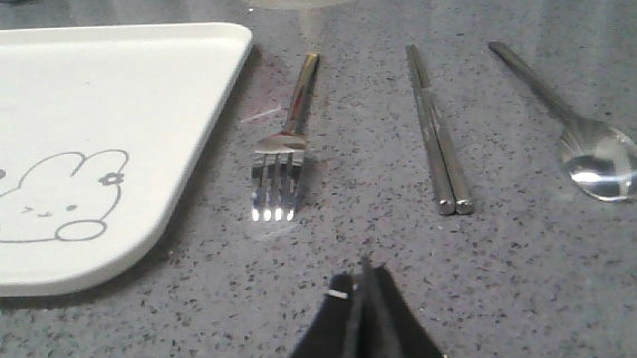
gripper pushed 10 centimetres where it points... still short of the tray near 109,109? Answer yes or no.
Yes.
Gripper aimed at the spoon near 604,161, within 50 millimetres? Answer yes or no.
No.
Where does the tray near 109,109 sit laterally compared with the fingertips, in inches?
Left 5.8 inches.
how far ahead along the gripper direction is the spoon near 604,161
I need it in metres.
Around 0.143 metres.
